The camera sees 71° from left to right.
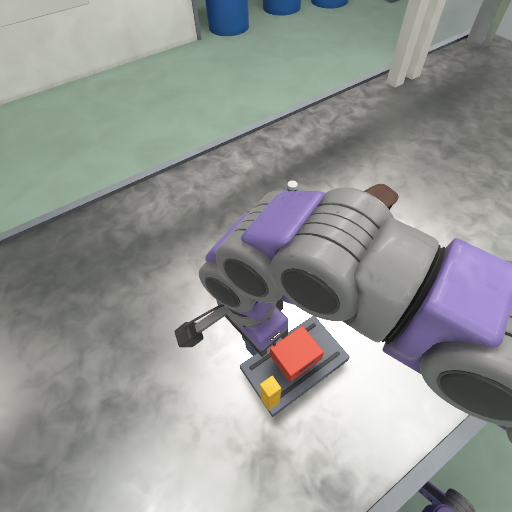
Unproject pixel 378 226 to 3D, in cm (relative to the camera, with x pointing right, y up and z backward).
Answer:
(9.2, 2.2, -27.1)

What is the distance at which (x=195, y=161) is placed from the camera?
128.8 cm

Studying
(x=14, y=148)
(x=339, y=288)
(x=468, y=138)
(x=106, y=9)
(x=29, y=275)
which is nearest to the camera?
(x=339, y=288)

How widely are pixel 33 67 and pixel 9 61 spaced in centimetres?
17.5

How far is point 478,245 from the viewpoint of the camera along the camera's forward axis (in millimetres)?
1040

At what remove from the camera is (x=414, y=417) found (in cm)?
78.1

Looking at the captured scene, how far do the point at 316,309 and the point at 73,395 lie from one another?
0.773 metres

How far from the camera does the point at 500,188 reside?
1168 millimetres

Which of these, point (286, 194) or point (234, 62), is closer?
point (286, 194)

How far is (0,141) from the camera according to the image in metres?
2.858

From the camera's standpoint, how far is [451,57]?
1655mm

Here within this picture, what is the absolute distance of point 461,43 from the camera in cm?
172.8

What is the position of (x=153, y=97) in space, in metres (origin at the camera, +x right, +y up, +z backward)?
(-0.899, 1.391, -3.160)

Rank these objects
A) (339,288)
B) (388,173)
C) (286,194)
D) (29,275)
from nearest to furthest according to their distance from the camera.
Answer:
(339,288), (286,194), (29,275), (388,173)

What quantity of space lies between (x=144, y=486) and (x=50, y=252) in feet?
2.306

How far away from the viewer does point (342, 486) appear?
713 mm

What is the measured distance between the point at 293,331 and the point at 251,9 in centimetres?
448.0

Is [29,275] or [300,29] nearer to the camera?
[29,275]

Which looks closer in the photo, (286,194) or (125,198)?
(286,194)

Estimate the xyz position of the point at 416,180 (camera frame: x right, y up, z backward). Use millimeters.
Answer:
(535, 252, -1201)

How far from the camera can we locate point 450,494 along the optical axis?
117.6 cm

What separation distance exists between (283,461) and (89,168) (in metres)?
2.525

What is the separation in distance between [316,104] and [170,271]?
0.939 meters
